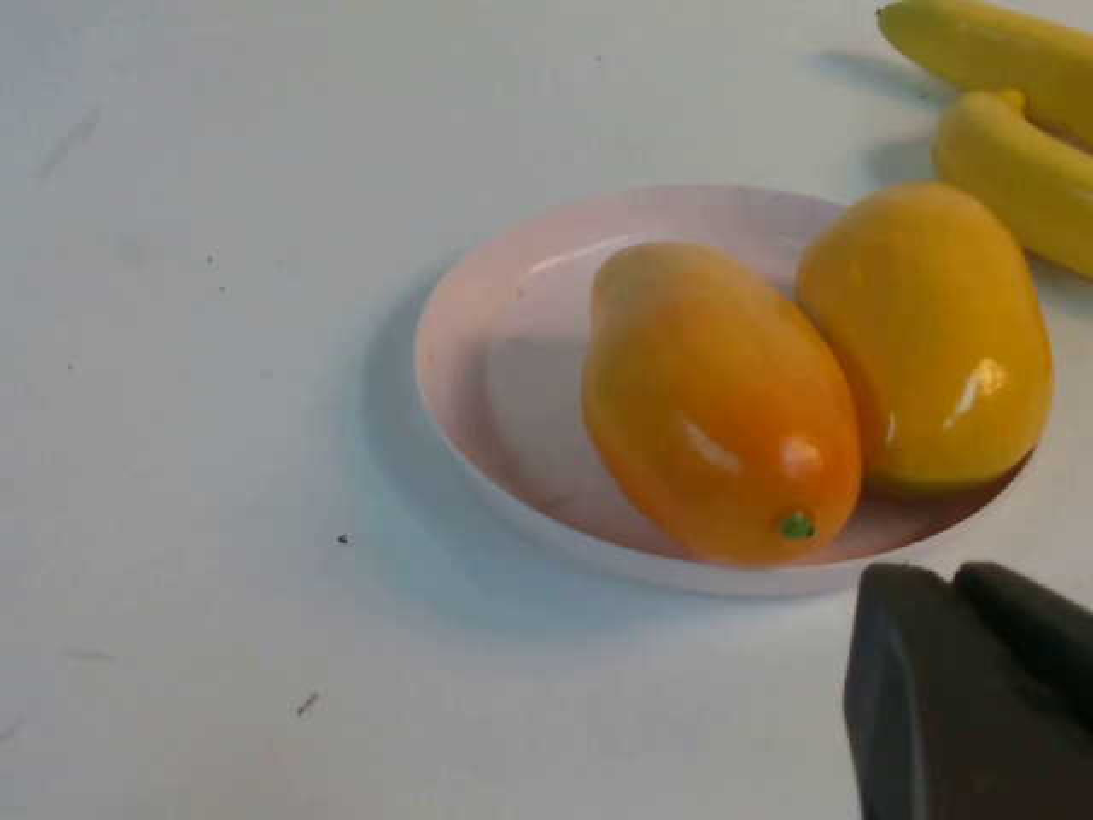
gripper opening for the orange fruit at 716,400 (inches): 2.6
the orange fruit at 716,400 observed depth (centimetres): 23.3
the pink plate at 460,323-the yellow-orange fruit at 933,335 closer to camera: yellow-orange fruit
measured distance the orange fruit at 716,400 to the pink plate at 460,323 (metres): 0.127
